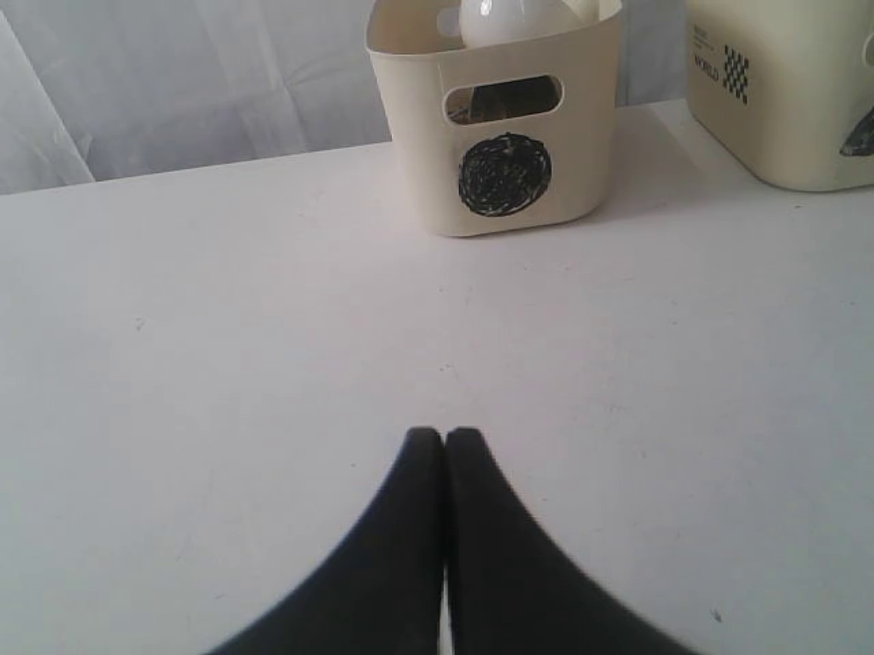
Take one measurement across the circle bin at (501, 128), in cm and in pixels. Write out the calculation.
Real span ≈ 15.9 cm
Opposite edges: (388, 118), (615, 118)
Apparent span = 615 − 388 = 227 px
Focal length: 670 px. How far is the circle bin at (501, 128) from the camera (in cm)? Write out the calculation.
Distance = focal length × real span / apparent span = 670 × 15.9 / 227 = 46.9 cm
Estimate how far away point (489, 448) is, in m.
0.337
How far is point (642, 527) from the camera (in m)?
0.288
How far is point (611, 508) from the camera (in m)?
0.298
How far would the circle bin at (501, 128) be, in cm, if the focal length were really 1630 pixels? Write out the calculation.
Distance = focal length × real span / apparent span = 1630 × 15.9 / 227 = 114.2 cm
